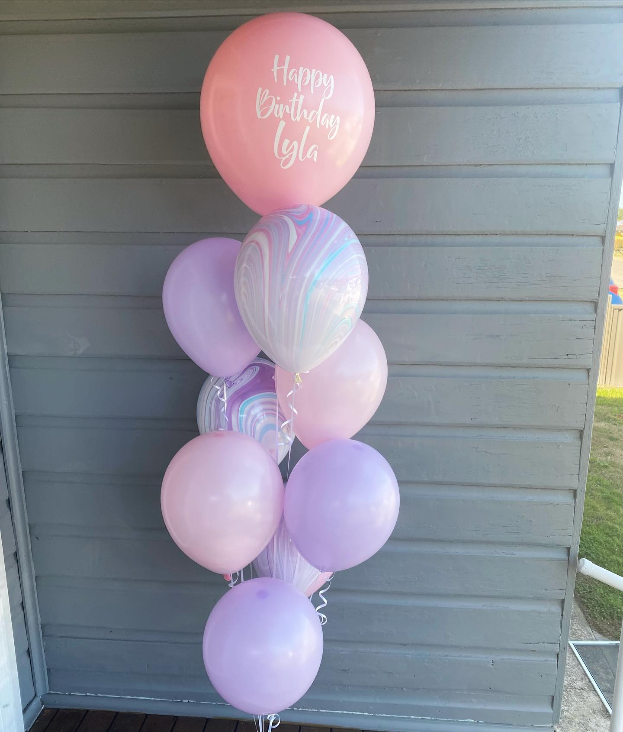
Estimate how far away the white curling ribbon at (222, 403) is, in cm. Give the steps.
Endpoints: (222, 379), (226, 430)
Real size ~ 12.6 cm
Size in pixels = sqrt((226 - 222)**2 + (430 - 379)**2) = 51 px
Focal length ~ 550 px
Depth = focal length * real size / size in pixels = 550 * 12.6 / 51 = 135.9 cm
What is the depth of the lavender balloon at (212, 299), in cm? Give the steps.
Endpoints: (199, 241), (225, 378)
Real size ~ 31.4 cm
Size in pixels = sqrt((225 - 199)**2 + (378 - 241)**2) = 139 px
Depth = focal length * real size / size in pixels = 550 * 31.4 / 139 = 124.2 cm
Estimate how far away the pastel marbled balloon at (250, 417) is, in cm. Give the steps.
Endpoints: (271, 362), (271, 455)
Real size ~ 23.1 cm
Size in pixels = 455 - 362 = 93 px
Depth = focal length * real size / size in pixels = 550 * 23.1 / 93 = 136.6 cm
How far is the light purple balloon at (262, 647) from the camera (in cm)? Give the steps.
Endpoints: (261, 578), (261, 715)
Real size ~ 29.4 cm
Size in pixels = 715 - 578 = 137 px
Depth = focal length * real size / size in pixels = 550 * 29.4 / 137 = 118.0 cm
